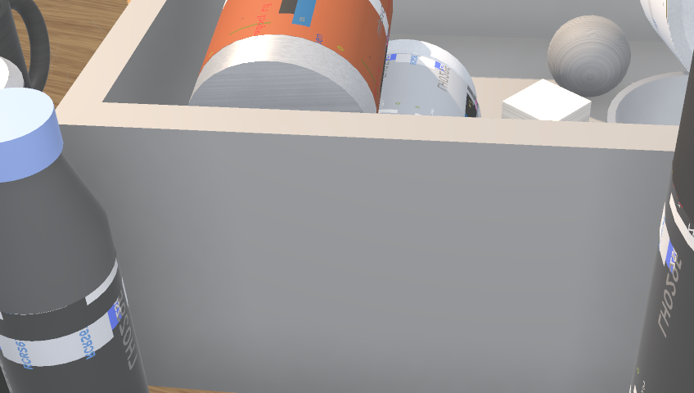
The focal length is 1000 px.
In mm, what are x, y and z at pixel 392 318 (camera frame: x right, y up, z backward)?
(16, -43, -348)

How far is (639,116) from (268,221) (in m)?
0.168

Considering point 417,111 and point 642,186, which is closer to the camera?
point 642,186

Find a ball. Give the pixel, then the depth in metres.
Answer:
[588,56], 0.508 metres

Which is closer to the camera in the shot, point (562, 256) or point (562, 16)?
point (562, 256)

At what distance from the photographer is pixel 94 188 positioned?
0.332m

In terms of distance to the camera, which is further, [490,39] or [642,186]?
[490,39]

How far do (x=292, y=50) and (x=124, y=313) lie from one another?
0.103 m

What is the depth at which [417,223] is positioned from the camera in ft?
1.053

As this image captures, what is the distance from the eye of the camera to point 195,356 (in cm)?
37.5

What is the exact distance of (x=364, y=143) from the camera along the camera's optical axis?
30.5 cm

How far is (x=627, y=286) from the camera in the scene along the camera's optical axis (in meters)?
0.324

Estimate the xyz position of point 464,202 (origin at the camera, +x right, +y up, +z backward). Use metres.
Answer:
(0.037, -0.002, -0.313)

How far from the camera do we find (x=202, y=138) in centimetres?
31.3

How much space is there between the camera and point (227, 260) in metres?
0.343

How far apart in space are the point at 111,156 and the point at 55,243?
1.60 inches

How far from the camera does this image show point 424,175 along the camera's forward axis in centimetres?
30.9

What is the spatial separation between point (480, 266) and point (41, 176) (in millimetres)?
141
